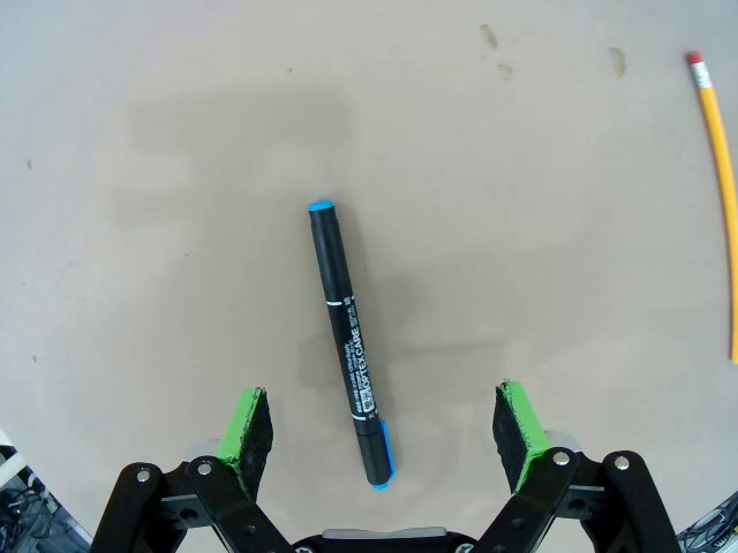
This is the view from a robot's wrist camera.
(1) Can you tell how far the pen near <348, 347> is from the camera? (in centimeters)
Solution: Somewhere near 15.1 cm.
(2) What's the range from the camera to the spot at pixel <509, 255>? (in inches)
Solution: 6.1 in, roughly.
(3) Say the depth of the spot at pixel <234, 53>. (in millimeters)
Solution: Around 124 mm.
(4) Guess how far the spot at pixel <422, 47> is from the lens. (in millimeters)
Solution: 128 mm from the camera.
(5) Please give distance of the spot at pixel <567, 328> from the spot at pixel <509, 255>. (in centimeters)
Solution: Looks like 4.7 cm.
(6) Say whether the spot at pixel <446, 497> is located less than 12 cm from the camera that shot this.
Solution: No.
